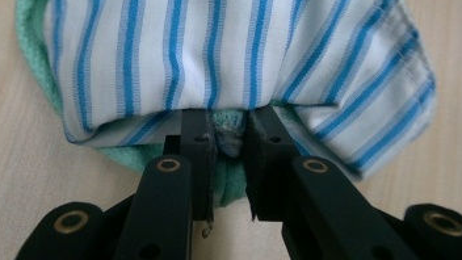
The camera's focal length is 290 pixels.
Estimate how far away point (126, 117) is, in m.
0.09
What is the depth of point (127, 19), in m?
0.09
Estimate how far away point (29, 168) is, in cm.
10.6
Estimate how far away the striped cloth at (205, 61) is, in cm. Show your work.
Real size ≈ 11.6 cm
Endpoints: (49, 61), (425, 61)
Apparent size = 425 - 49 = 376 px
Depth = focal length · real size / apparent size = 290 · 11.6 / 376 = 8.9 cm
